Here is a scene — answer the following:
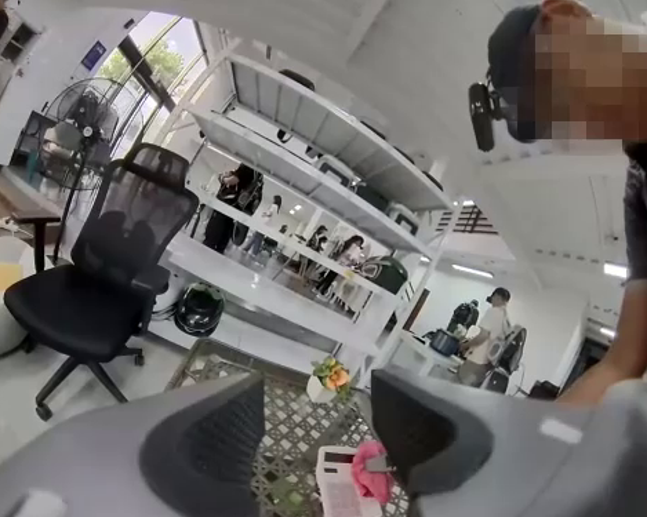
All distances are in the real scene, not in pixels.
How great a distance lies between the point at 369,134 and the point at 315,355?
5.947ft

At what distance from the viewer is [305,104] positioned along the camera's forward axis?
118.0 centimetres

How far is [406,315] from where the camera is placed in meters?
1.429

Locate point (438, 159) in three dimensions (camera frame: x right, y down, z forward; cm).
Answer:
(124.7, -110.0, 200.5)

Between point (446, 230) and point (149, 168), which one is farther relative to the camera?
point (446, 230)

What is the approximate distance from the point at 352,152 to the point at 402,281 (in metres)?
1.057

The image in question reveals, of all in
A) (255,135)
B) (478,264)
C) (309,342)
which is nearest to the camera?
(255,135)

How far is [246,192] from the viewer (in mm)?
2363

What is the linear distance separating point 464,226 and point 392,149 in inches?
167.52

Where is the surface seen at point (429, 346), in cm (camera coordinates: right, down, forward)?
(104.5, 85.1, 179.1)

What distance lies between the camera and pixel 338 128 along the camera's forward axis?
4.243 ft

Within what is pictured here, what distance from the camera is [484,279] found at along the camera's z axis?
13.957 feet

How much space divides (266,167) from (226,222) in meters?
1.134

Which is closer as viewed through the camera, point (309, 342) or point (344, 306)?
point (309, 342)

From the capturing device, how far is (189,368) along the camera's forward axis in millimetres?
391

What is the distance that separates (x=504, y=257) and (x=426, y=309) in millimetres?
2672

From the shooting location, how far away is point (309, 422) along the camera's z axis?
0.433 m

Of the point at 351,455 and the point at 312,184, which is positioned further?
the point at 312,184

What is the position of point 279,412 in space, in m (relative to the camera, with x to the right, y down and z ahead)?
(-0.107, 0.376, 0.420)

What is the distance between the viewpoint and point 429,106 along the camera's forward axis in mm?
1715

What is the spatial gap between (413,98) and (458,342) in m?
2.448

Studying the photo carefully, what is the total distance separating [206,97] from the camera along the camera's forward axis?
476.2 centimetres

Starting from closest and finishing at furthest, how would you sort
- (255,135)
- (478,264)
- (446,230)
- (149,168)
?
1. (149,168)
2. (255,135)
3. (446,230)
4. (478,264)
